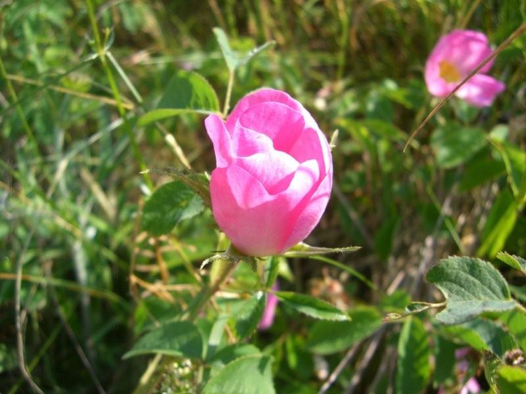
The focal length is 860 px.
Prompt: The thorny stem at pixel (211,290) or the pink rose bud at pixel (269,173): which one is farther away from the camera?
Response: The thorny stem

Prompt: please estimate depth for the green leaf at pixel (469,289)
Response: ~186 mm

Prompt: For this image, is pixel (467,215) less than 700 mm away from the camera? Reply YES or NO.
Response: YES

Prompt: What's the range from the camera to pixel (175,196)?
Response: ~210 mm

